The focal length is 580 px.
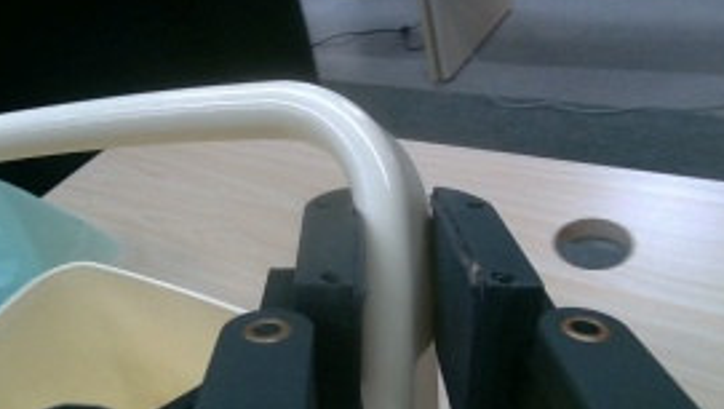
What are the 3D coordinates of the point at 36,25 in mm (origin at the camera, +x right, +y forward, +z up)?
(-669, 1157, 368)

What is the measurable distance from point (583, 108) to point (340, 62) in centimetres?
93.9

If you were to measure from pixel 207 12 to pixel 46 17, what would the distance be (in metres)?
0.46

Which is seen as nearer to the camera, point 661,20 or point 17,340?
point 17,340

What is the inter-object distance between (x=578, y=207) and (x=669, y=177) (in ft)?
0.23

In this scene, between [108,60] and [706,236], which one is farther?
[108,60]

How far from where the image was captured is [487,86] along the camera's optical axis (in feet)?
5.99

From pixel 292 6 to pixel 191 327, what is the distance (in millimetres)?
1404

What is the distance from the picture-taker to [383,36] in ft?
7.53

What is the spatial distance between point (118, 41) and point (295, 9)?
45.7 cm

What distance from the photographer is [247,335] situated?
0.221ft

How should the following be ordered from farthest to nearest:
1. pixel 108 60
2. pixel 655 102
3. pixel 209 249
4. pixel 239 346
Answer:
pixel 655 102, pixel 108 60, pixel 209 249, pixel 239 346

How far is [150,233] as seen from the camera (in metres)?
0.52

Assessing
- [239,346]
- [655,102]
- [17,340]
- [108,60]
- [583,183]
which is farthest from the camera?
[655,102]

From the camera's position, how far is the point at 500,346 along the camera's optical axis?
7.4cm

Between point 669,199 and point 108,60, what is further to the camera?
point 108,60

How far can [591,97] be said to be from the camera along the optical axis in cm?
166.5

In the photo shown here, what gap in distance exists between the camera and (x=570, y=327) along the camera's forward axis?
7.2 centimetres

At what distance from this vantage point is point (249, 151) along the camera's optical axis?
0.59m

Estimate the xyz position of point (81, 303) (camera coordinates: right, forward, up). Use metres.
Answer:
(-0.134, 0.272, -0.047)

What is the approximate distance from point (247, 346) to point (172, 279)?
0.43 metres

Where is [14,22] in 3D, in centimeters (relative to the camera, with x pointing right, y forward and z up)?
(-69.1, 111.9, 36.2)

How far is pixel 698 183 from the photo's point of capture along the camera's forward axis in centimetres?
41.9
